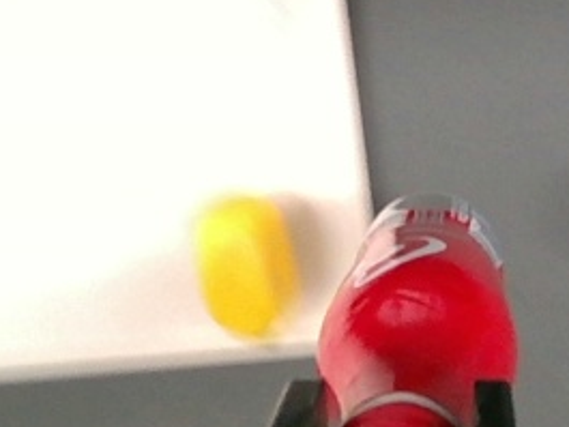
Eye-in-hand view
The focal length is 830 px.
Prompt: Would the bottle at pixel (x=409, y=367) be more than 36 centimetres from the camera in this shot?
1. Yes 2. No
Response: 2

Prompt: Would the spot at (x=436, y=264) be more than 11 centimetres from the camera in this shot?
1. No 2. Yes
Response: 2

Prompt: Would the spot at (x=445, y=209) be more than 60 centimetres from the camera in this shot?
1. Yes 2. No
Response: 2

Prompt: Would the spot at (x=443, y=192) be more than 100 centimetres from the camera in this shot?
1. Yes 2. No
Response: 2

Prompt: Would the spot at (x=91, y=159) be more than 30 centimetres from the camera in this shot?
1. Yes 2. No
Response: 1

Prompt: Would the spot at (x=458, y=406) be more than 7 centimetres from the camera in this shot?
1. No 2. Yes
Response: 2

